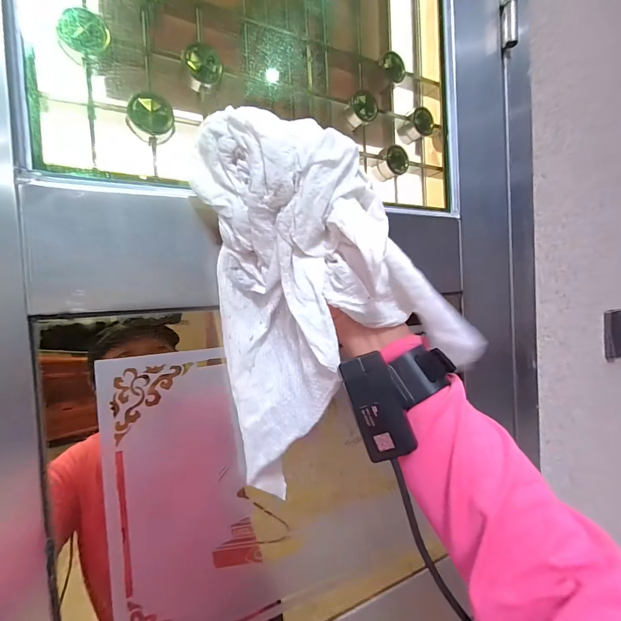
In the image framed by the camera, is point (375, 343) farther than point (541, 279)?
No

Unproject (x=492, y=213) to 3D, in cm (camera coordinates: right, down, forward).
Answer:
(26.8, -14.3, 50.1)

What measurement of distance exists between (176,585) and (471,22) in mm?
787

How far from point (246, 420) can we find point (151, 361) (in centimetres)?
9.5

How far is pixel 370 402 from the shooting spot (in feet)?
0.725

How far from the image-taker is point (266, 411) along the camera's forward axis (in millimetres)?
298

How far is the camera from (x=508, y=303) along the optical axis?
0.510 meters

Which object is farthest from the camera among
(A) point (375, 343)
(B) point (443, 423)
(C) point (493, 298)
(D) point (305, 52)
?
(C) point (493, 298)

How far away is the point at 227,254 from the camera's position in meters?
0.286

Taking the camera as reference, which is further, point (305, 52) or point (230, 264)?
point (305, 52)

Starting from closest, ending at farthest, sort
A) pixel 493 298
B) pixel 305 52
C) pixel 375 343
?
pixel 375 343, pixel 305 52, pixel 493 298

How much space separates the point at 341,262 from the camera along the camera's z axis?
25.8 centimetres

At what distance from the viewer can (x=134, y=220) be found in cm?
28.4

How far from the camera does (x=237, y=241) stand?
27.7 cm

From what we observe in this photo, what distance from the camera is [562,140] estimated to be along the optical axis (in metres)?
0.575

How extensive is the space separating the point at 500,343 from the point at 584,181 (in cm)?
34.7

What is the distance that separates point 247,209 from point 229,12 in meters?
0.226

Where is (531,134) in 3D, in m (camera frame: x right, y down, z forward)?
(0.340, -0.271, 0.525)

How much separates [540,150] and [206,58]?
1.651ft

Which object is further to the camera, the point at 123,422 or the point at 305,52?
the point at 305,52

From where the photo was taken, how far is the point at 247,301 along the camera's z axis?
306mm

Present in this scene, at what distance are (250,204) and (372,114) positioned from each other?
239 millimetres

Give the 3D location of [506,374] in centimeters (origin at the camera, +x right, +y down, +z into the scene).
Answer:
(29.5, 9.7, 51.5)
